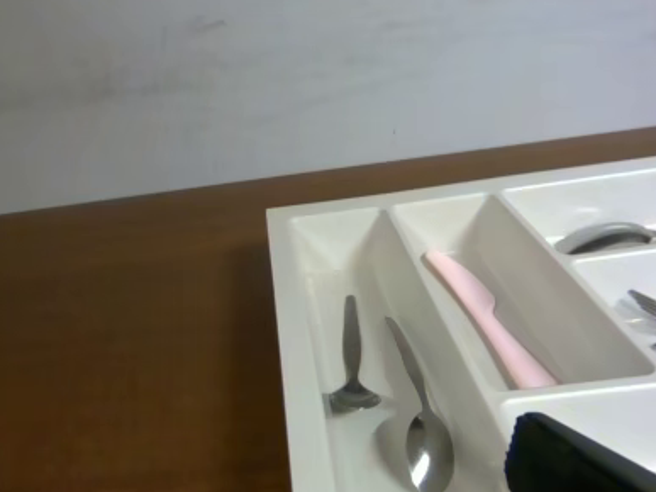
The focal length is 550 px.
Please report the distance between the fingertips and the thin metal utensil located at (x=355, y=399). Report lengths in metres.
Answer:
0.230m.
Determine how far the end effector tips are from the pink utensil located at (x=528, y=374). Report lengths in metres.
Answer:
0.262m.
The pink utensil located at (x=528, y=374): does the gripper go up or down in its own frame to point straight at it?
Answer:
Down.
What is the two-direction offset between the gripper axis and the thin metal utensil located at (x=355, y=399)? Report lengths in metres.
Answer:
Right: 0.059m / down: 0.141m.
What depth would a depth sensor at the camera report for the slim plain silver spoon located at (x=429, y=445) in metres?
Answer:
0.267m.
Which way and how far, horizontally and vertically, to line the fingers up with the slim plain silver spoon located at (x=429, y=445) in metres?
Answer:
Right: 0.087m / down: 0.131m.
